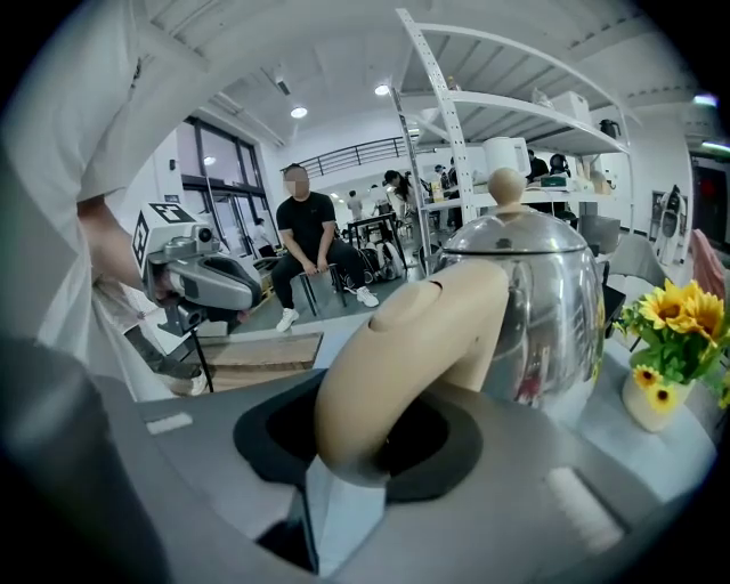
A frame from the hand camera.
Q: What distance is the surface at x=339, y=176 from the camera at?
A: 234.8 in
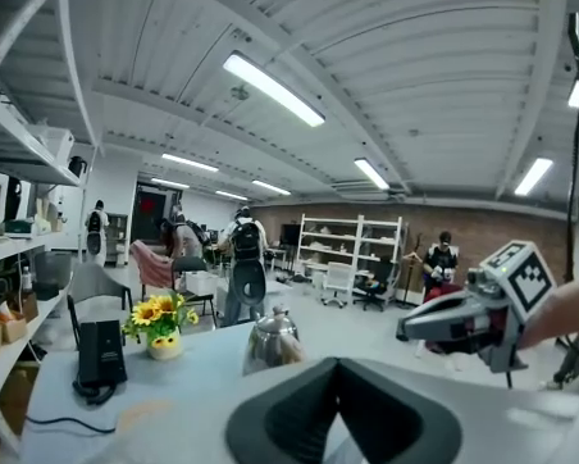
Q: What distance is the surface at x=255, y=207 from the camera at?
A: 245.2 in
